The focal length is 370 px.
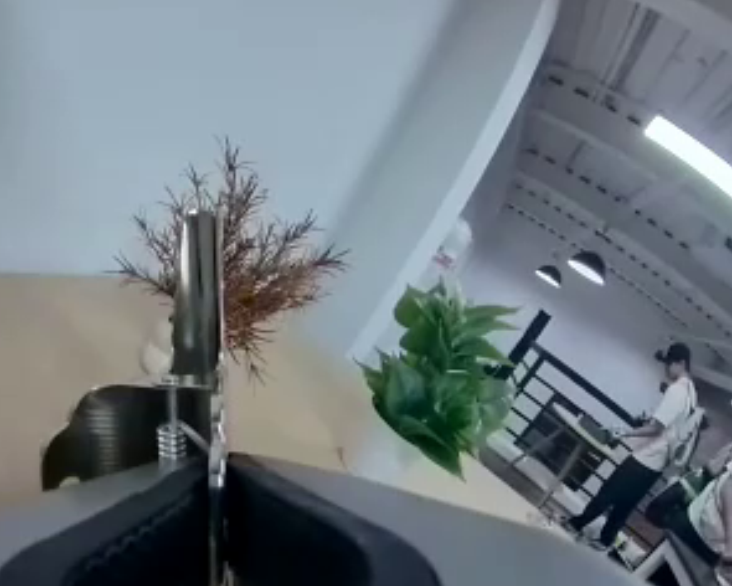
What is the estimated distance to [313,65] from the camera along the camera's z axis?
728 mm

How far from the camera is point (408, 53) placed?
105.9 cm

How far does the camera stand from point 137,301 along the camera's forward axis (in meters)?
0.53

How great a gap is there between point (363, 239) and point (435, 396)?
3.083ft

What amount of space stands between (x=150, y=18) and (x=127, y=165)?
0.724 feet

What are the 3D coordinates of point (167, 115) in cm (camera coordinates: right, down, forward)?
(-29.1, -27.9, 48.6)

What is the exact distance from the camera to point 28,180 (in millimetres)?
338

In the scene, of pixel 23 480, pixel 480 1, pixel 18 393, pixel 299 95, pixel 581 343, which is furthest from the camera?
pixel 581 343

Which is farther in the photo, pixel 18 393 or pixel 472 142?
pixel 472 142

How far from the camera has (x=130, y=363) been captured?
396mm

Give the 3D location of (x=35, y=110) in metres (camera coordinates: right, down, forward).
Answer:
(-0.378, -0.226, 0.302)

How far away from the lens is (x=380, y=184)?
1316 mm

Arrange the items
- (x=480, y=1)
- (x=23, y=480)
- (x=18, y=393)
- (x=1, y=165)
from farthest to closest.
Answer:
(x=480, y=1), (x=1, y=165), (x=18, y=393), (x=23, y=480)

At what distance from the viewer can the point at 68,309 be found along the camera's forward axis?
39.3cm

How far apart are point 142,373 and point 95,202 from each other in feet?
0.93

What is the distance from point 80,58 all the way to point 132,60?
0.254ft

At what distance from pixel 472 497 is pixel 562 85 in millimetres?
3265

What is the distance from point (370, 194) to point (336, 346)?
1.844 ft

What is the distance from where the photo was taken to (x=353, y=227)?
1342 millimetres

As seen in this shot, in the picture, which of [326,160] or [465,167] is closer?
[326,160]

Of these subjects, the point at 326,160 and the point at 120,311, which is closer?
the point at 120,311

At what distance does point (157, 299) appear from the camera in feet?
1.89

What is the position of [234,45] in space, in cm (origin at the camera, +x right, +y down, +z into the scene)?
(-19.1, -41.0, 52.1)
